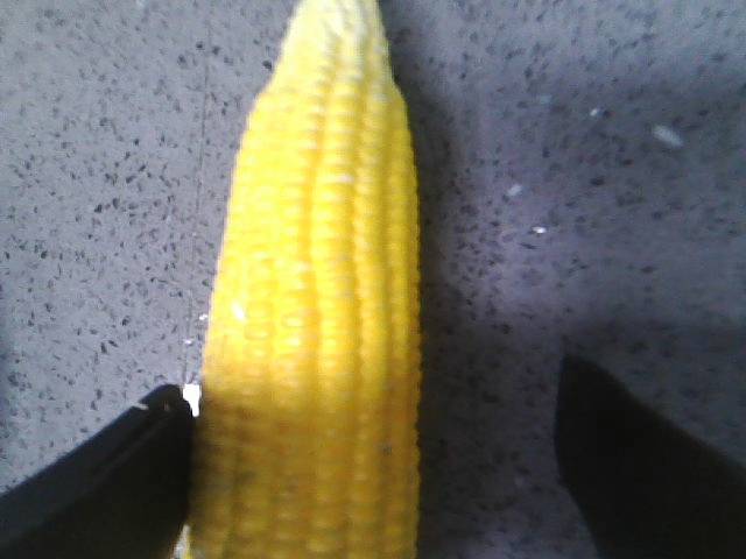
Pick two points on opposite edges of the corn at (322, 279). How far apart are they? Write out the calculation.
Real size ≈ 4.5 cm
Edges: (216, 278), (417, 280)
Size in the image = √((417 − 216)² + (280 − 278)²) = 201 px
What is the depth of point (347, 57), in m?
0.133
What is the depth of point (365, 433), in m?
0.113
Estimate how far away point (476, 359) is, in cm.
15.3
